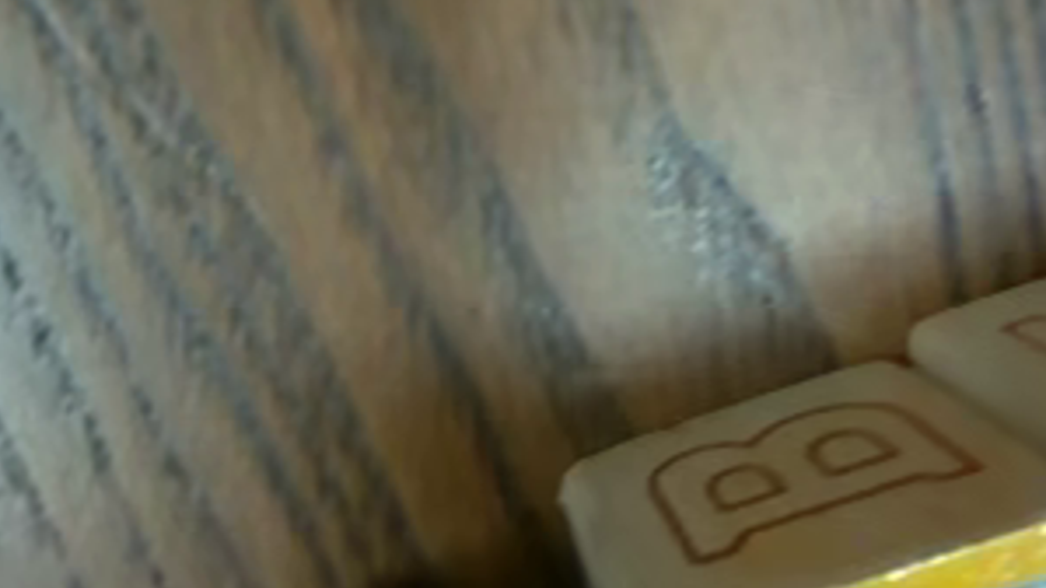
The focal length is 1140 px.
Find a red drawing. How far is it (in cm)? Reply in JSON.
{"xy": [827, 456], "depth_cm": 7.9}
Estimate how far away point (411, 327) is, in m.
0.092
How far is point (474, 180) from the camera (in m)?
0.090
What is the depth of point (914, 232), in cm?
9.1
